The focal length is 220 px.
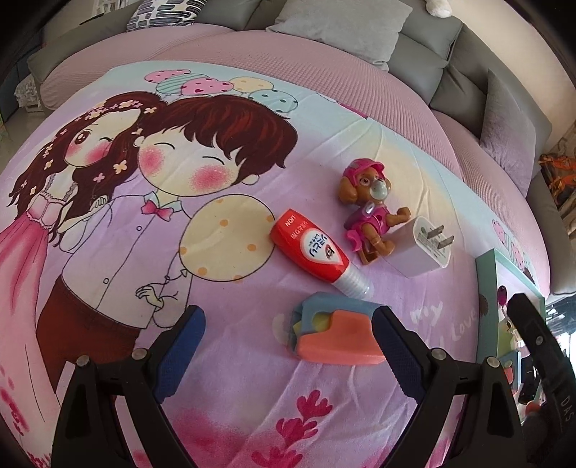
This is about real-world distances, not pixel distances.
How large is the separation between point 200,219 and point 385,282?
0.466ft

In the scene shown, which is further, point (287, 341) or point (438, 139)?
point (438, 139)

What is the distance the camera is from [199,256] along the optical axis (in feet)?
0.428

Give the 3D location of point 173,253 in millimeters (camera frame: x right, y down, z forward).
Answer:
(-71, 3, 127)

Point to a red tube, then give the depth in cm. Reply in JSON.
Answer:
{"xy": [313, 250], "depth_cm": 13.2}

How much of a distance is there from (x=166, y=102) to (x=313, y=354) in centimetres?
26.2

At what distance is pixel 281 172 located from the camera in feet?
0.549

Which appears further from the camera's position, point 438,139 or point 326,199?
point 438,139

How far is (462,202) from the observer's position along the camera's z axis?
24.2 centimetres

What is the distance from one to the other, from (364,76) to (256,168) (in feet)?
1.441

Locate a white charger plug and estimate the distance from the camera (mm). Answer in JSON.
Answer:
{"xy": [423, 245], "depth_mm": 133}

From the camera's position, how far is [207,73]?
0.724 feet

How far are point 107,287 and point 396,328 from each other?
163 mm

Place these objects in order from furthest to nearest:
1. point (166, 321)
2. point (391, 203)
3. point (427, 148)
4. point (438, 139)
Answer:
1. point (438, 139)
2. point (427, 148)
3. point (391, 203)
4. point (166, 321)

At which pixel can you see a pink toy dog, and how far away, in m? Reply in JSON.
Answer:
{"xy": [367, 212], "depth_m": 0.143}

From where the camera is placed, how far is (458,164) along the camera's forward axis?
1.209ft

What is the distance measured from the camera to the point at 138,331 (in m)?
0.100

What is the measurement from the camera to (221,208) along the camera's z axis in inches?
5.77

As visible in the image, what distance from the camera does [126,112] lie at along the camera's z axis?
0.153 m

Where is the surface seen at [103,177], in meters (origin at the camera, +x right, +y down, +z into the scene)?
(-0.150, -0.057, 0.127)
